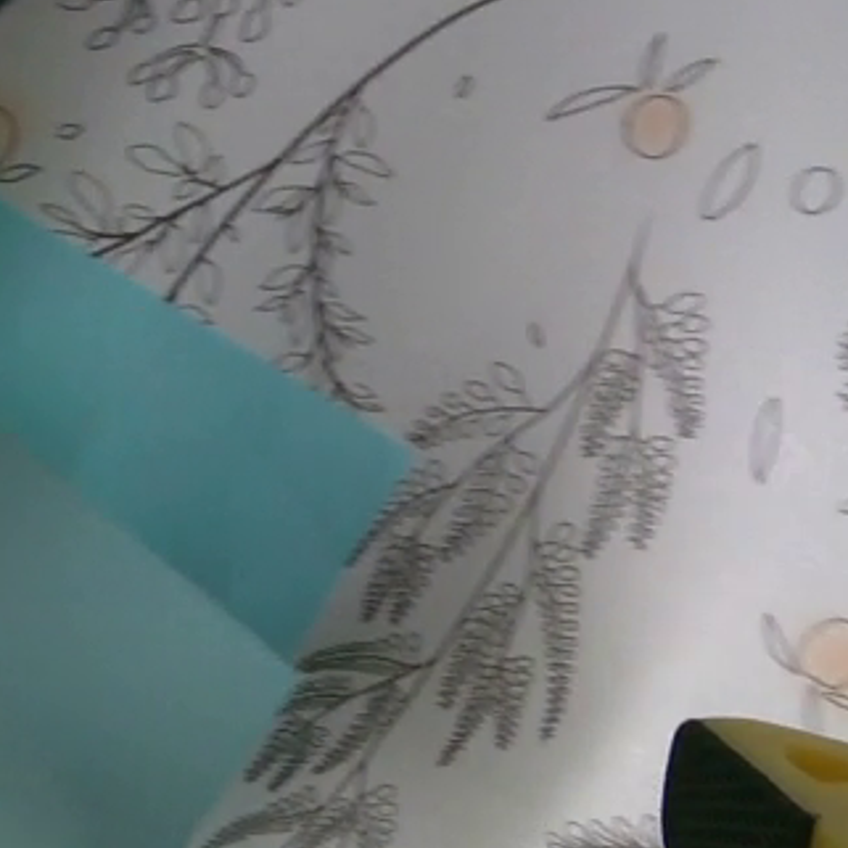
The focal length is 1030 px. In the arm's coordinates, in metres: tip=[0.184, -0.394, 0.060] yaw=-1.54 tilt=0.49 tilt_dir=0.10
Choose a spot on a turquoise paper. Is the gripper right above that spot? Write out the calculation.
Turquoise paper: pixel (252, 482)
Spot straight below the gripper: (310, 661)
Error right in the picture ≈ -0.007 m
Error up in the picture ≈ 0.024 m
Picture right, in the arm's axes = (cos(yaw), sin(yaw)) = (cos(-1.54), sin(-1.54)) = (0.031, -1.000)
Picture up, in the arm's axes = (-sin(yaw), cos(yaw)) = (1.000, 0.031)
Move = error right × picture right + error up × picture up = -0.007 × (0.031, -1.000) + 0.024 × (1.000, 0.031) = (0.024, 0.008) m
Target = tip + move = (0.184, -0.394) + (0.024, 0.008) = (0.208, -0.386) m
Distance to move = √(0.024² + 0.008²) = 0.025 m
Lined up (within 0.02 m)? 0.025 ≥ 0.02, so no
